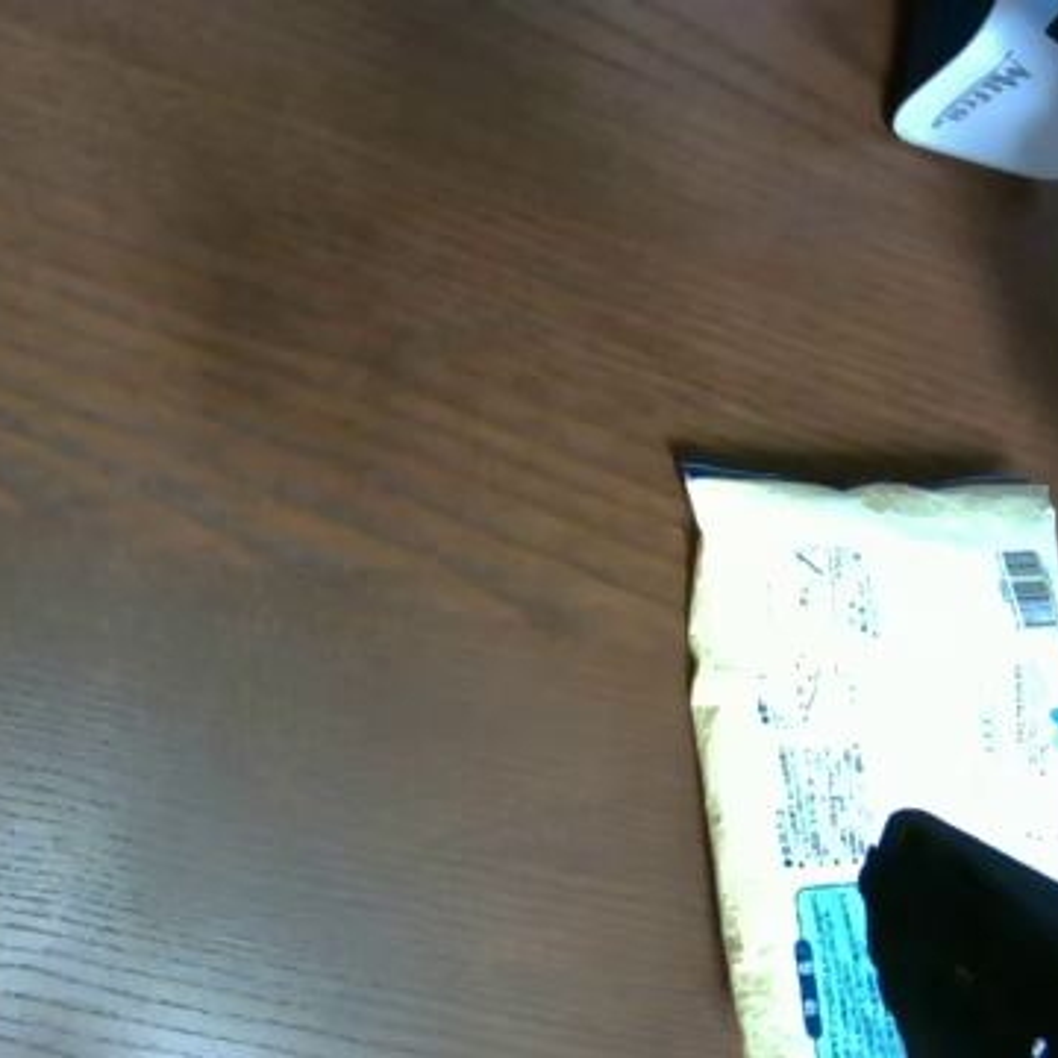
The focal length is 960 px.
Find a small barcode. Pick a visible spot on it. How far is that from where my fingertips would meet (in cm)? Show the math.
Where the fingertips would meet: pixel (389, 868), depth ≈ 9.5 cm
Small barcode: pixel (1027, 577), depth ≈ 29.7 cm
Ahead = object depth - fingertip depth = 29.7 - 9.5 = 20.2 cm
Right of the fingertips ≈ 19.8 cm
Down from the fingertips ≈ -1.9 cm
Straight-line distance = √(ahead² + right² + down²) = √(20.2² + 19.8² + (-1.9)²) = 28.3 cm
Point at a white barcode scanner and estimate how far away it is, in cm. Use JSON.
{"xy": [994, 104], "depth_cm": 31.6}
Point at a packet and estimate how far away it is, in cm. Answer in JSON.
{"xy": [891, 695], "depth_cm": 29.9}
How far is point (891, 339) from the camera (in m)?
0.343
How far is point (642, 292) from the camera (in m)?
0.323
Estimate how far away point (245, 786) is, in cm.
29.6
